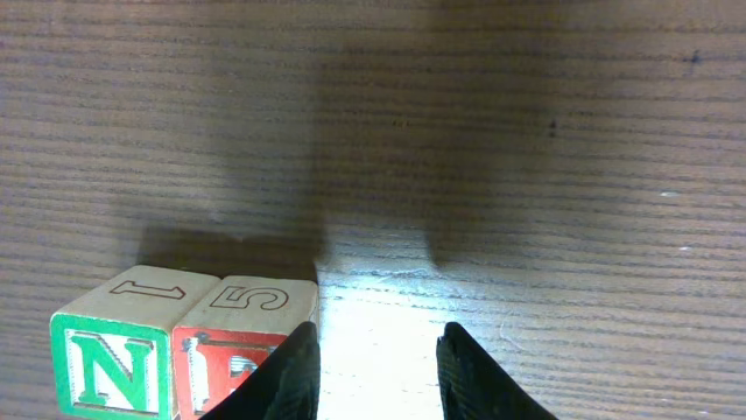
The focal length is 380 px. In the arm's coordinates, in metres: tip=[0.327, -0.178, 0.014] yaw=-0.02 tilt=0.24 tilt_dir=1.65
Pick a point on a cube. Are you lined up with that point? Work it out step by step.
Cube: at (239, 322)
Where the gripper would land: (374, 302)
Gap right in the image ≈ -0.033 m
Gap up in the image ≈ 0.005 m (measured in the arm's xy plane; from this camera angle, the point appears below the landing spot)
Image right, in the arm's axes = (cos(yaw), sin(yaw)) = (cos(-0.02), sin(-0.02)) = (1.000, -0.020)
Image up, in the arm's axes = (-sin(yaw), cos(yaw)) = (0.020, 1.000)
Move = gap right · image right + gap up · image up = -0.033 · (1.000, -0.020) + 0.005 · (0.020, 1.000) = (-0.033, 0.006) m
Target = tip + move = (0.327, -0.178) + (-0.033, 0.006) = (0.294, -0.172) m
Length of the move = √((-0.033)² + 0.006²) = 0.034 m
Lined up (within 0.02 m)? 0.034 ≥ 0.02, so no
